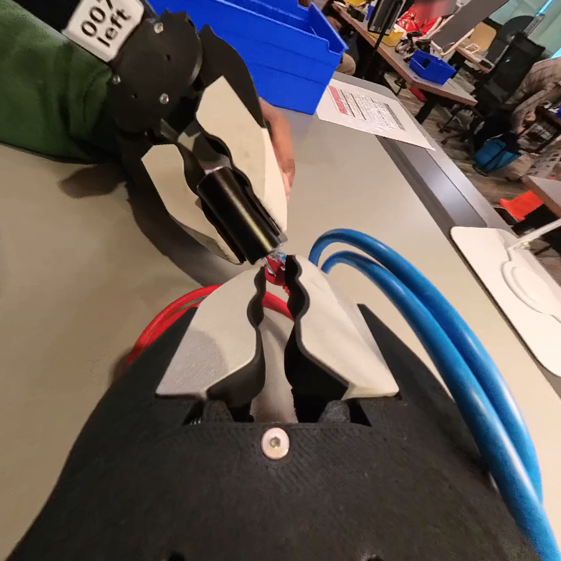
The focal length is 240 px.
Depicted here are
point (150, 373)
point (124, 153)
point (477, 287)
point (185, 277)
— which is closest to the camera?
point (150, 373)

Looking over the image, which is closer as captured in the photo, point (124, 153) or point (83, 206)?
point (124, 153)

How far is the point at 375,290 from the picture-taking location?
26.0 centimetres

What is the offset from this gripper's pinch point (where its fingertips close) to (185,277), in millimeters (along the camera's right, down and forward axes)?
(-81, 6, 60)

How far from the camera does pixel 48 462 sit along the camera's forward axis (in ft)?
0.42

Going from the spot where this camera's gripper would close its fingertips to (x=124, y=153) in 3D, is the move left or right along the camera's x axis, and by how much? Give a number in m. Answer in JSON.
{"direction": "left", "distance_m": 0.100}

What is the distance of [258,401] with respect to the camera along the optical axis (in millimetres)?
172

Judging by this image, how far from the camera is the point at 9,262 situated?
171 millimetres

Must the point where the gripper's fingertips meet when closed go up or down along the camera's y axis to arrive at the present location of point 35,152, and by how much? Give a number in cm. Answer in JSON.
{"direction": "up", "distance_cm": 11.2}

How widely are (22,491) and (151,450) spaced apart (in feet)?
0.48

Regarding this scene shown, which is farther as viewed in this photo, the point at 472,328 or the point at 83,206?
the point at 472,328

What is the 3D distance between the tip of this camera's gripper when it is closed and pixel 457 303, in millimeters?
263

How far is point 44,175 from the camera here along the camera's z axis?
214 millimetres

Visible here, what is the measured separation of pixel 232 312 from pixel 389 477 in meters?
0.07

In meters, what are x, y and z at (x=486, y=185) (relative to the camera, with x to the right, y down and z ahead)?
(2.525, -1.163, 2.887)

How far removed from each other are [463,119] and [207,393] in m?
5.54

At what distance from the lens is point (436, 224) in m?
0.37

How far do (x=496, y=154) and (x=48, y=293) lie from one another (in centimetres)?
428.4

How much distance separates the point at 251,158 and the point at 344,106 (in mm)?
506

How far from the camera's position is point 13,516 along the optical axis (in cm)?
11.5

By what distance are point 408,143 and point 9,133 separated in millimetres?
613

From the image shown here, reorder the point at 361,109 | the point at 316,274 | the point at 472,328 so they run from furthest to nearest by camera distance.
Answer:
1. the point at 361,109
2. the point at 472,328
3. the point at 316,274

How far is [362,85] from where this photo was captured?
2.002ft

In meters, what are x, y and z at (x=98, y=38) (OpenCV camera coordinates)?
(-0.103, -0.137, 0.133)

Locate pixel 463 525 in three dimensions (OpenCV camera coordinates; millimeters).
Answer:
(31, 41, 40)

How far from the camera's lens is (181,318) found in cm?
8.8

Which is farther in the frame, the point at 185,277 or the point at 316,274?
the point at 185,277
